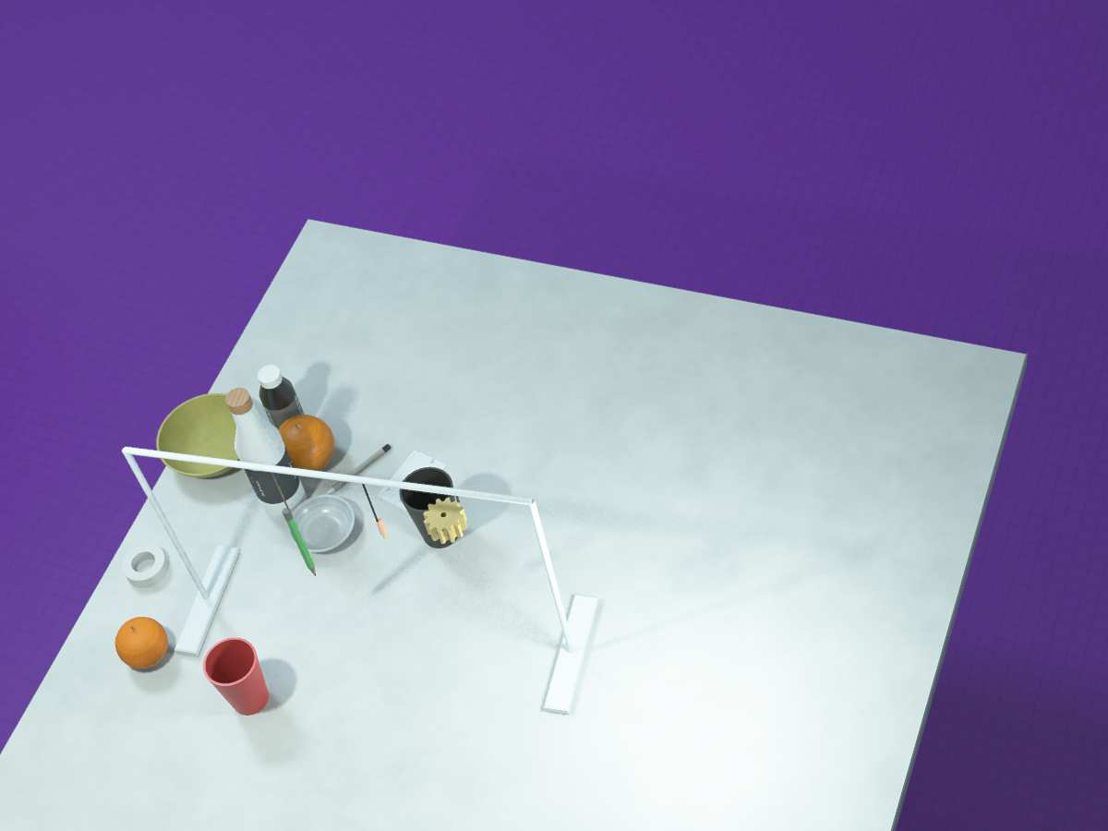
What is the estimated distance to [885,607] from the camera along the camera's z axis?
7.518 feet

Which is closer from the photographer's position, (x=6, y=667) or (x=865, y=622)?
(x=865, y=622)

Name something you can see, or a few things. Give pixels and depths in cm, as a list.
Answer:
- bowl (323, 522): 248.2 cm

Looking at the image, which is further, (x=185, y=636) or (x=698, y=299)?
(x=698, y=299)

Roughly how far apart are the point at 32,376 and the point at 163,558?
140.5cm

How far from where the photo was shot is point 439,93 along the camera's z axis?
160.12 inches

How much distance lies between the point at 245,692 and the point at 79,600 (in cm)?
122.5

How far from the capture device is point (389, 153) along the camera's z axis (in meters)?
3.978

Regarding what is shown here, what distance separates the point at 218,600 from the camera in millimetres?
2428

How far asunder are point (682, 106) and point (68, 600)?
5.233 ft

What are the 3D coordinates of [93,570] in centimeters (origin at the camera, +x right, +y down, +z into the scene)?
(-83.6, 28.1, 343.6)

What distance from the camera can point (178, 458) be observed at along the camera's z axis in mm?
2151

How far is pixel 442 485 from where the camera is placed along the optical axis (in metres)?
2.406

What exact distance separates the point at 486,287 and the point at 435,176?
50.04 inches

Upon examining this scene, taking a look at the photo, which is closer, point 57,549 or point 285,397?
point 285,397

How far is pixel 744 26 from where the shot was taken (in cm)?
405.8

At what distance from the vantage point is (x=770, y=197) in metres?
3.750

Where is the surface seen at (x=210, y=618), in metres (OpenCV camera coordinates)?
(-0.438, 0.258, 2.410)
